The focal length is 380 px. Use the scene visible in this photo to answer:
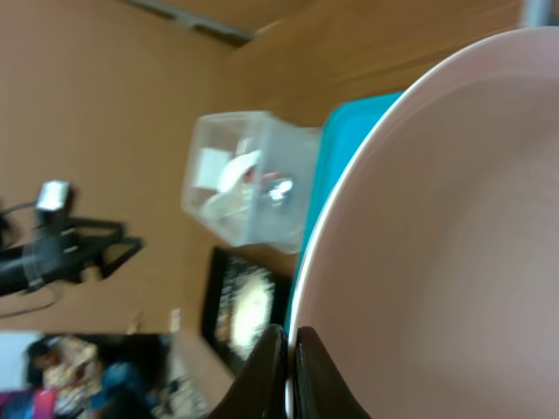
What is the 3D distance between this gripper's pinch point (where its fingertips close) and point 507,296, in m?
0.103

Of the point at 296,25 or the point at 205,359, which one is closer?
the point at 296,25

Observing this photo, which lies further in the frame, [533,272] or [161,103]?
[161,103]

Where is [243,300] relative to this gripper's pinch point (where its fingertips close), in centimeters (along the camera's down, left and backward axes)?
(13.2, 6.6, -59.8)

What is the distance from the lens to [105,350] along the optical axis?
3.004 m

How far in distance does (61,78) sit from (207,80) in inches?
13.64

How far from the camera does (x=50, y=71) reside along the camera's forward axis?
2.752ft

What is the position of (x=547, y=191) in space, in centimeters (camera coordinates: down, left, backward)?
(-0.7, -10.8, -14.8)

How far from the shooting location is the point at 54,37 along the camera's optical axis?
836 mm

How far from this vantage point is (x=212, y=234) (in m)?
0.886

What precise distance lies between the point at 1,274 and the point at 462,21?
581 millimetres

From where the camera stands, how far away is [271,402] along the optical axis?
0.210 ft

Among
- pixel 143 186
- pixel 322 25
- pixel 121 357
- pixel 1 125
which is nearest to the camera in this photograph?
pixel 322 25

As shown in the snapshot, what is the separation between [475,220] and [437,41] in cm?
32.0

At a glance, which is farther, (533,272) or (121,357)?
(121,357)

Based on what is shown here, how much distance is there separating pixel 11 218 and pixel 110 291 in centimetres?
47.3

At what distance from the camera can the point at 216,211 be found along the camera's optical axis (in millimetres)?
652

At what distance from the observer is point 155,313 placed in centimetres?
100.3

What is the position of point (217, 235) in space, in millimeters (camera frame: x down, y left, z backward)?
(59, 140, -862)

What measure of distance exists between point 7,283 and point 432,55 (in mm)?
552

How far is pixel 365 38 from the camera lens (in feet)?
1.639

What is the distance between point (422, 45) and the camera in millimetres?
410

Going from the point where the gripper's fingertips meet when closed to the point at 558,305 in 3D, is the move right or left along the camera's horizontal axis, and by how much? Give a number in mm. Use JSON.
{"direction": "right", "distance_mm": 112}

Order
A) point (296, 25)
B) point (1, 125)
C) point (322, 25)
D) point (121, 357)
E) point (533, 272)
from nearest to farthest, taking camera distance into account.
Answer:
point (533, 272) < point (322, 25) < point (296, 25) < point (1, 125) < point (121, 357)

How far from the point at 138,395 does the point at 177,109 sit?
2.448 m

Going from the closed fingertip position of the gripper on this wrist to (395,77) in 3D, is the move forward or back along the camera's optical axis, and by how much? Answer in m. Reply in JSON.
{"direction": "forward", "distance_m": 0.344}

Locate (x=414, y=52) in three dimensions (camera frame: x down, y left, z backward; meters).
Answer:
(-0.176, -0.151, -0.419)
